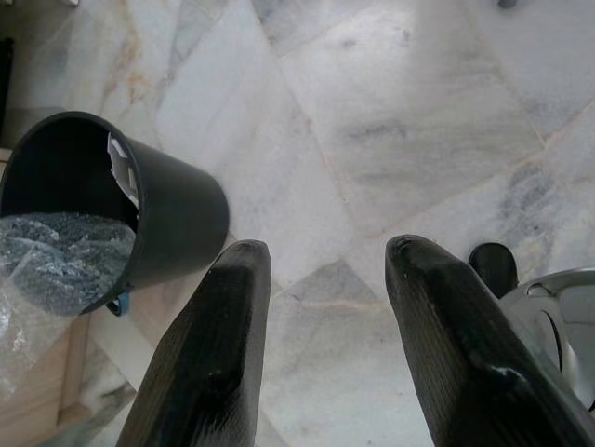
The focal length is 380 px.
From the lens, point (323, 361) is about 69 cm away.
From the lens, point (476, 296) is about 6 cm away.
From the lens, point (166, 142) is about 81 cm away.
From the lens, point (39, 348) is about 55 cm away.
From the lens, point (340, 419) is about 67 cm away.
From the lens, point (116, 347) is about 86 cm away.
